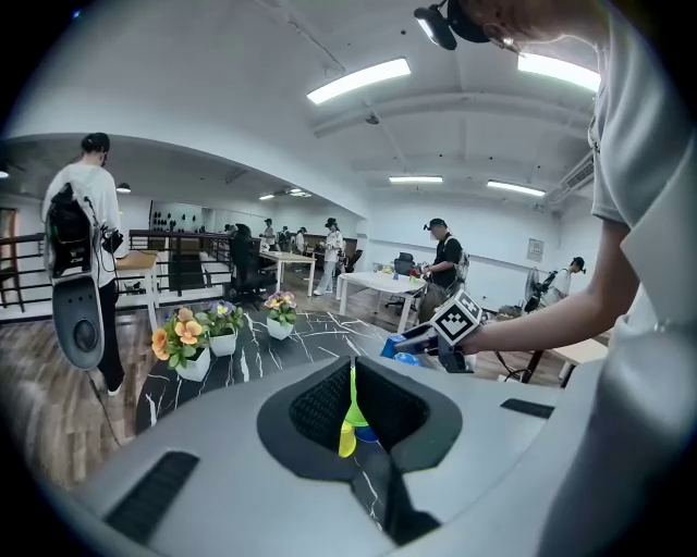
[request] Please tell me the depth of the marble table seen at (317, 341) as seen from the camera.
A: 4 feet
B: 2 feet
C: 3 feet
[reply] B
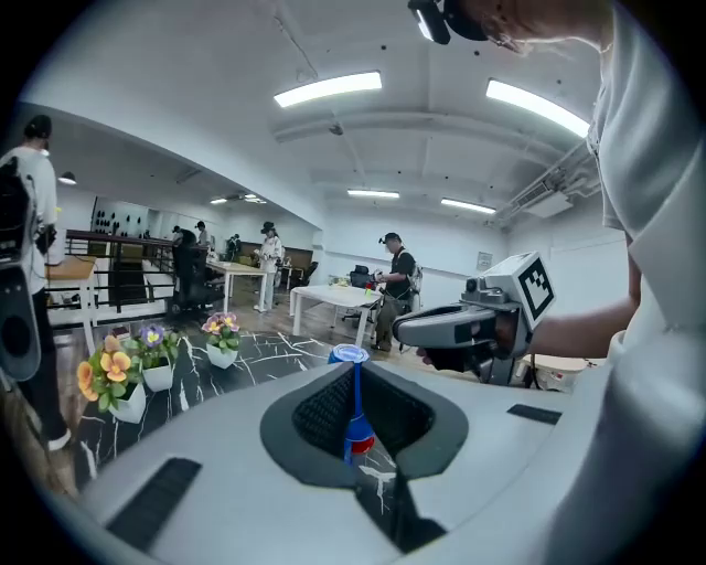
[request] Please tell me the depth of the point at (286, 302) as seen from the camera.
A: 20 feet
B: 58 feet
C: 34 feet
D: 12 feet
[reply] D
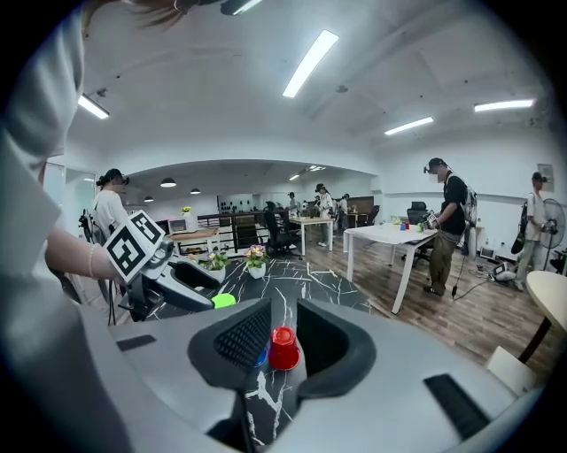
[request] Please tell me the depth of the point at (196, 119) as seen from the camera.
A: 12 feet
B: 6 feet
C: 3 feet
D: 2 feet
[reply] B
